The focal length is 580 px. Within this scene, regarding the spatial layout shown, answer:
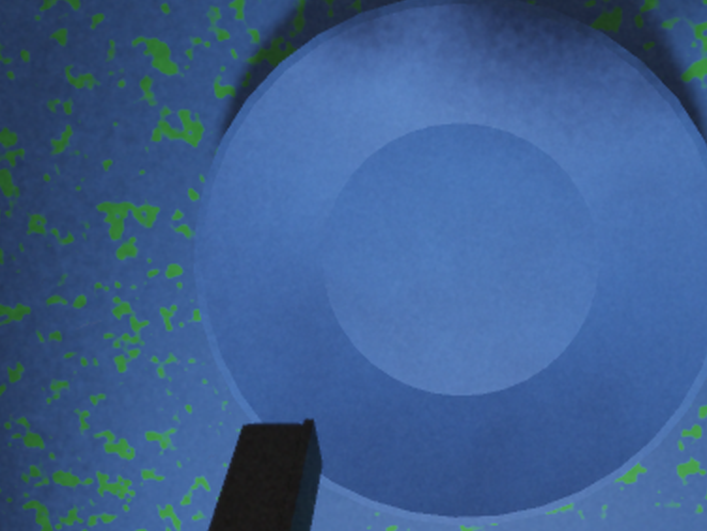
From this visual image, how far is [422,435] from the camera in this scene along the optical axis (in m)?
0.223

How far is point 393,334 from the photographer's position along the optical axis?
0.224 m

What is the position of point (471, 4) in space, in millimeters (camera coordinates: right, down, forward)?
(38, -83, 175)

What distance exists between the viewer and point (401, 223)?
0.215 meters

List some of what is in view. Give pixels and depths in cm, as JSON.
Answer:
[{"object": "plate", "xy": [465, 257], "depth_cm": 21.3}]

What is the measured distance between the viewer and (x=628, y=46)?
0.619ft

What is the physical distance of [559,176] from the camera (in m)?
0.199

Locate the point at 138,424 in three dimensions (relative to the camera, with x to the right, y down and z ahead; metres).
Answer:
(-0.085, 0.064, 0.260)

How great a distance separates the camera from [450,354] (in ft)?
0.726

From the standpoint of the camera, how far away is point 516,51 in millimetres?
182

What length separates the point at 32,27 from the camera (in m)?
0.235
